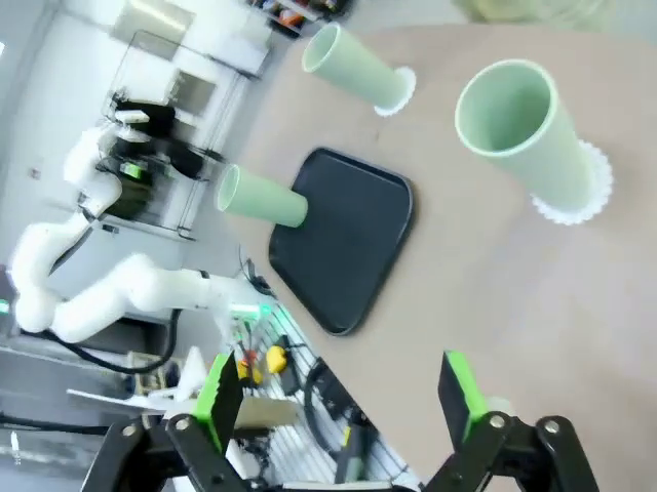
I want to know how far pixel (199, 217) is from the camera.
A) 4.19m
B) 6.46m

A

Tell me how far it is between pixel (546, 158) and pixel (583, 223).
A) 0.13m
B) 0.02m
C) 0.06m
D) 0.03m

A

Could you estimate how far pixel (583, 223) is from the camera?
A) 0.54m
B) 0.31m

B

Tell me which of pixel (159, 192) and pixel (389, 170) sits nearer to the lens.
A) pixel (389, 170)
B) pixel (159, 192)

A

